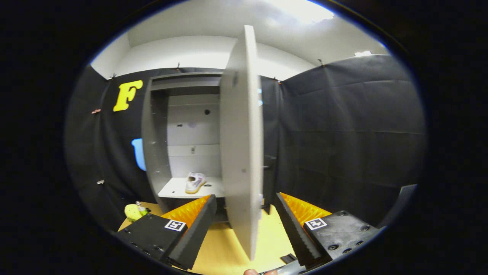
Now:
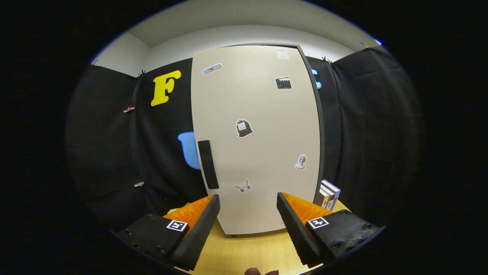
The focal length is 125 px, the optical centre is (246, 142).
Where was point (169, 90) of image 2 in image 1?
[130, 98]
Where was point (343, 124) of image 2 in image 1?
[279, 139]
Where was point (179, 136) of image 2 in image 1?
[133, 142]
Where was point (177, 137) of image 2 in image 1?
[131, 142]
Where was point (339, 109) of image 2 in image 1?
[276, 125]
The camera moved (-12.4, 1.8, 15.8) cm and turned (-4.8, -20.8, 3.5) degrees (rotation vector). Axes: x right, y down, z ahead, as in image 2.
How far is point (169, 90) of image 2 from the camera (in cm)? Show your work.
Match in image 1: (130, 98)
Lens distortion: too large to triangulate
Depth by eye ≈ 75.8 cm
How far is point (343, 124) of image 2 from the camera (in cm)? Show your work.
Match in image 1: (279, 139)
Lens distortion: too large to triangulate
Depth by eye ≈ 82.9 cm
